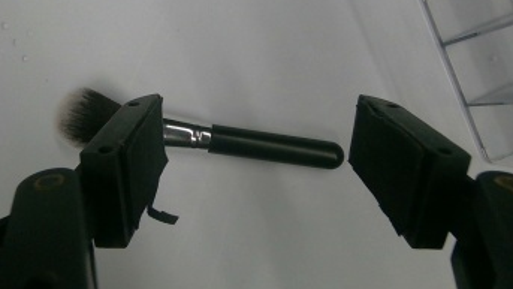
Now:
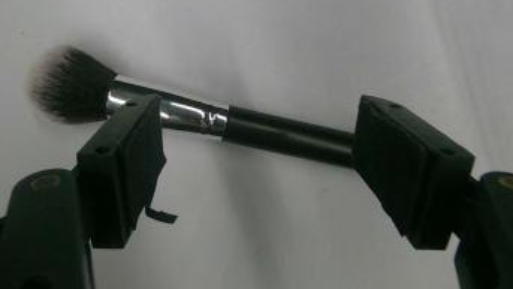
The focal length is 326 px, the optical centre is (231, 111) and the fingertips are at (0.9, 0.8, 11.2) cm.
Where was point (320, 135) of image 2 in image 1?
[300, 144]
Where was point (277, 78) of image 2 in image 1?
[252, 101]
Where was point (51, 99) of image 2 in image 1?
[75, 129]
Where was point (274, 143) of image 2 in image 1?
[257, 152]
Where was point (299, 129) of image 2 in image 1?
[279, 140]
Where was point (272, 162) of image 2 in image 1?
[257, 169]
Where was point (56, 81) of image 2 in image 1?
[78, 115]
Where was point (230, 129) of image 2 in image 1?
[214, 142]
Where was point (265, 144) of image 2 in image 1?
[249, 153]
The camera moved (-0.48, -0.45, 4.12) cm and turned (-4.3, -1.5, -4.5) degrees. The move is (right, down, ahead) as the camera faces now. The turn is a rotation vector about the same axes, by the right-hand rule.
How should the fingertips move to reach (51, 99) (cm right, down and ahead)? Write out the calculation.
Match in image 1: (75, 129)
Lens distortion: small
With the camera's turn undone = (75, 129) rotated by (4.3, 1.5, 4.5) degrees = (85, 93)
Disparity in x = 85 - 51 = 34 px
Pixels from centre = 85 - 231 = -146 px
Depth = (focal length * move right - pixels from centre * move ahead) / disparity = (326 * (-0.48) - (-146) * 4.12) / 34 = (-156.48 - (-601.52)) / 34 = 445.04 / 34 = 13.1 cm
Right of the camera = (x - centre x) * depth / focal length = (51 - 231) * 13.1 / 326 = -7.2 cm
Down from the camera = (y - centre y) * depth / focal length = (99 - 111) * 13.1 / 326 = -0.5 cm
Offset = (right, down, depth) - fingertips = (-7.2, -0.5, 13.1) - (0.9, 0.8, 11.2) = (-8.1, -1.3, 1.9) cm
If I closed now, would that point be between the fingertips? no
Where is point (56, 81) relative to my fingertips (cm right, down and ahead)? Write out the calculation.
Match in image 1: (78, 115)
Lens distortion: small
With the camera's turn undone = (78, 115) rotated by (4.3, 1.5, 4.5) degrees = (89, 79)
Disparity in x = 89 - 56 = 33 px
Pixels from centre = 89 - 231 = -142 px
Depth = (focal length * move right - pixels from centre * move ahead) / disparity = (326 * (-0.48) - (-142) * 4.12) / 33 = (-156.48 - (-585.04)) / 33 = 428.56 / 33 = 13.0 cm
Right of the camera = (x - centre x) * depth / focal length = (56 - 231) * 13.0 / 326 = -7.0 cm
Down from the camera = (y - centre y) * depth / focal length = (81 - 111) * 13.0 / 326 = -1.2 cm
Offset = (right, down, depth) - fingertips = (-7.0, -1.2, 13.0) - (0.9, 0.8, 11.2) = (-7.9, -2.0, 1.8) cm
If I closed now, would that point be between the fingertips? no
